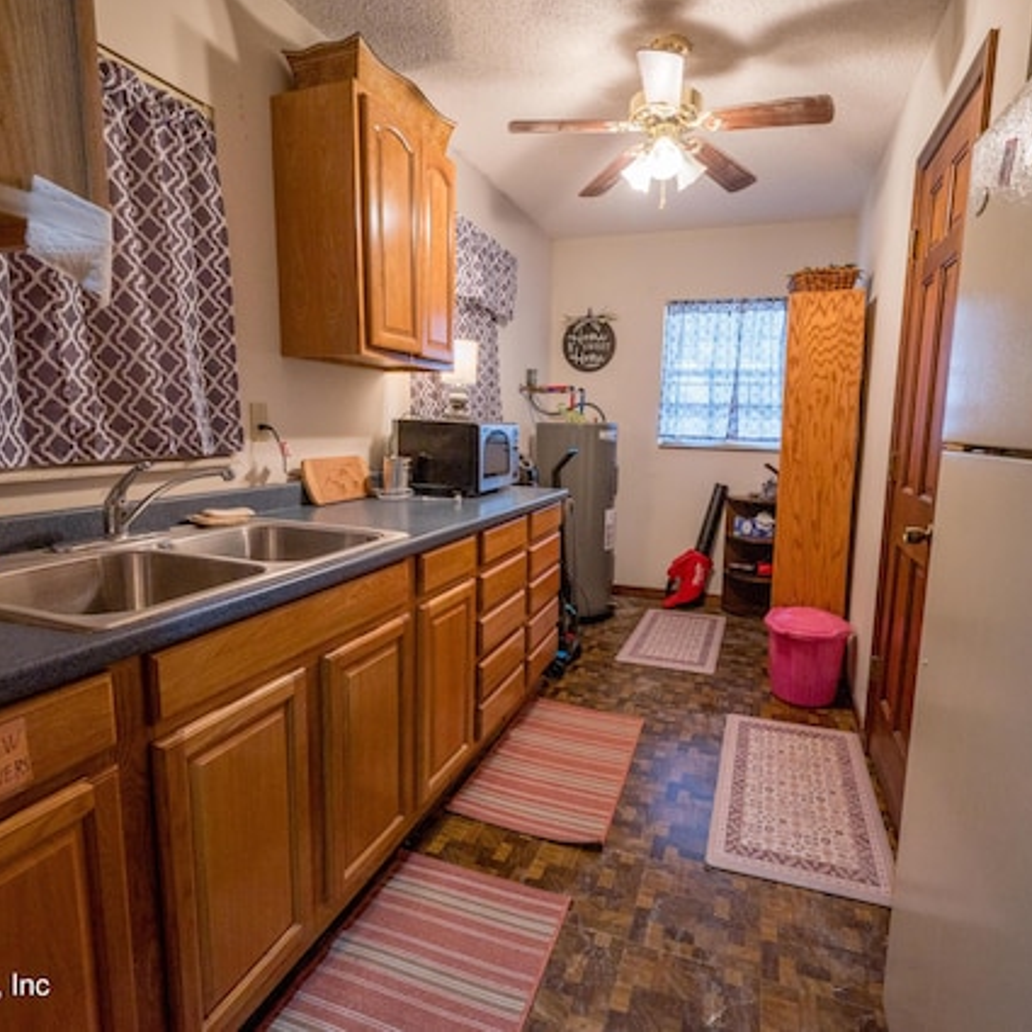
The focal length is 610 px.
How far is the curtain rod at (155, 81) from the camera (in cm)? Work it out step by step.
Endpoints: (98, 56), (212, 118)
Physical size ≈ 32.9 cm
Apparent size = √((212 − 98)² + (118 − 56)²) = 130 px
Depth = focal length × physical size ÷ apparent size = 610 × 32.9 ÷ 130 = 154.4 cm
